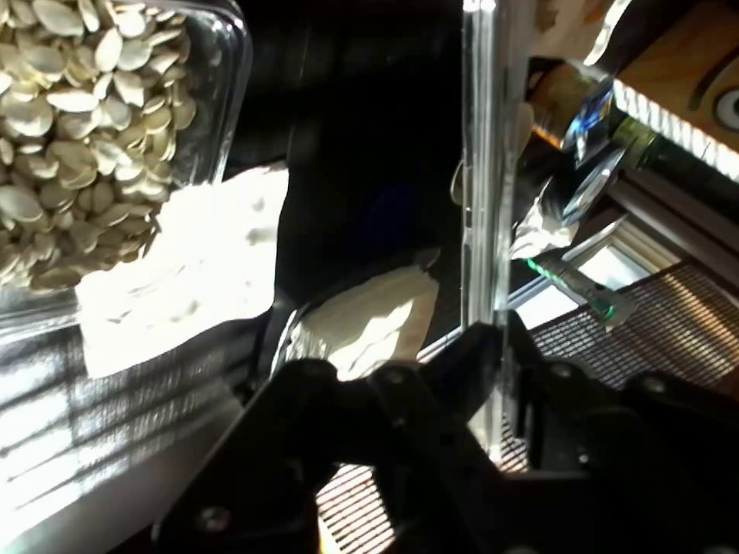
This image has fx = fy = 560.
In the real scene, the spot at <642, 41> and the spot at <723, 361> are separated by 179.5 cm, point to point.
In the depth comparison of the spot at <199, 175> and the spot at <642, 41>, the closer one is the spot at <199, 175>.
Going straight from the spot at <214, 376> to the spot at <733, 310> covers 239.5 cm.
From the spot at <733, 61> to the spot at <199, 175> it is 76.1 cm.
